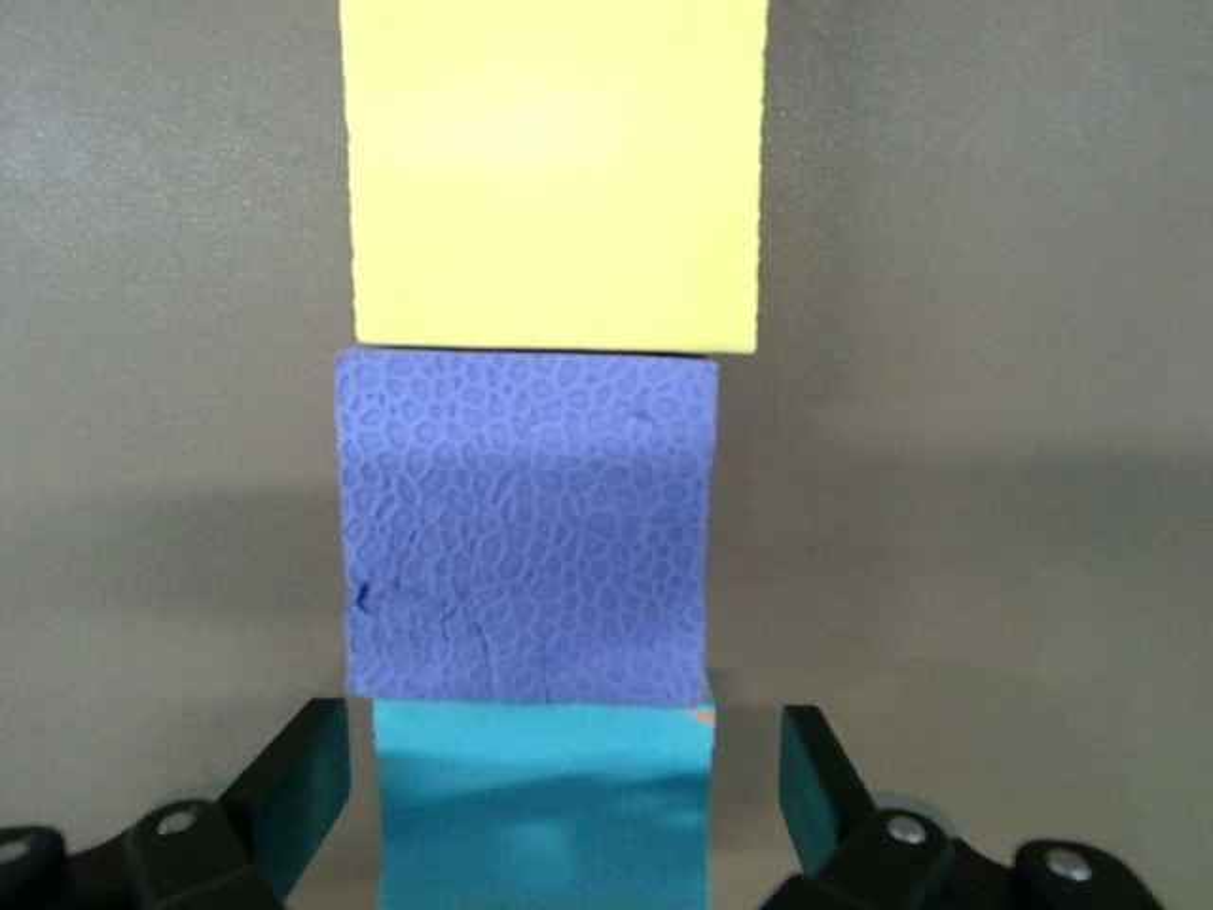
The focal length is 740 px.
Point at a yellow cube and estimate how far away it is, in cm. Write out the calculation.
Pixel: (554, 152)
Opposite edges: (351, 176), (759, 176)
Size in pixels = 759 - 351 = 408 px
Real size ≈ 6.5 cm
Distance from the camera = focal length · real size / size in pixels = 740 · 6.5 / 408 = 11.8 cm
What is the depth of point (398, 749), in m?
0.130
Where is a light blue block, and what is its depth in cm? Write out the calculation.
Pixel: (520, 806)
Opposite edges: (383, 805), (707, 805)
Size in pixels = 707 - 383 = 324 px
Real size ≈ 5.8 cm
Distance from the camera = focal length · real size / size in pixels = 740 · 5.8 / 324 = 13.2 cm
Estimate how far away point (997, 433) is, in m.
0.173
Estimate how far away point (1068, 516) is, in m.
0.177
